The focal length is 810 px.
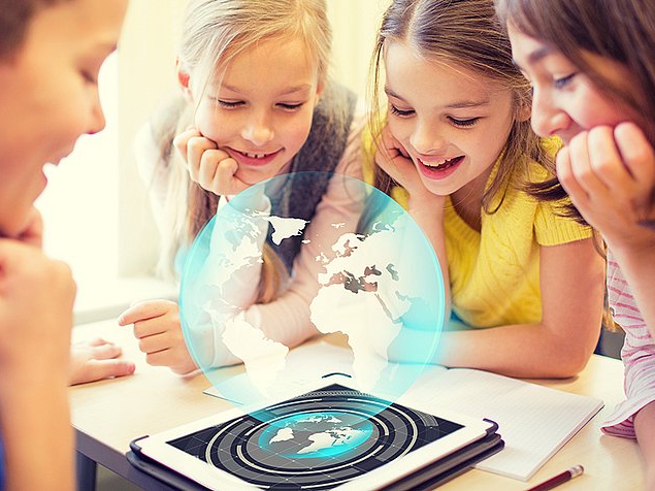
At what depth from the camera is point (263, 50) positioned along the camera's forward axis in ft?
3.96

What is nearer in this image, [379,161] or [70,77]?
[70,77]

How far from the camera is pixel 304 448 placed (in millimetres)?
912

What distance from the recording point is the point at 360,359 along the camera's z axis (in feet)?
3.34

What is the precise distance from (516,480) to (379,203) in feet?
1.16

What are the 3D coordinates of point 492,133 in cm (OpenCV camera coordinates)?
(25, -17, 122)

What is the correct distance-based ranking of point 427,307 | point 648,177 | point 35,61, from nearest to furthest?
point 35,61 → point 648,177 → point 427,307

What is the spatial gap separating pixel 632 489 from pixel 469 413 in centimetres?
26

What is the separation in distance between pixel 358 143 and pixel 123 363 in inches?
21.6

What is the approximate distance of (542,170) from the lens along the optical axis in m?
1.30

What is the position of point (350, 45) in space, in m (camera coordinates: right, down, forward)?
(0.08, -0.72, 2.91)

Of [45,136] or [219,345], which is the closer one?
[45,136]

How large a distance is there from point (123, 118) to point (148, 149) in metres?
0.68

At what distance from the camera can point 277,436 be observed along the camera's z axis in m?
0.93

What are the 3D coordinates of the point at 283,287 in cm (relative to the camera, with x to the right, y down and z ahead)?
(-6, 5, 102)

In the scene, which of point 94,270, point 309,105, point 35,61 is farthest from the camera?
point 94,270

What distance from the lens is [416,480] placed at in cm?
84

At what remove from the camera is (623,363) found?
1.16 metres

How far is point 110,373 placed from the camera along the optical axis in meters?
1.20

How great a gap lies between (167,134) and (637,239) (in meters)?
1.03

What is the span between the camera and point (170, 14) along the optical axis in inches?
92.0

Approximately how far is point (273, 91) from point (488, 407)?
0.55 metres

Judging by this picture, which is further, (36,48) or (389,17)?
(389,17)
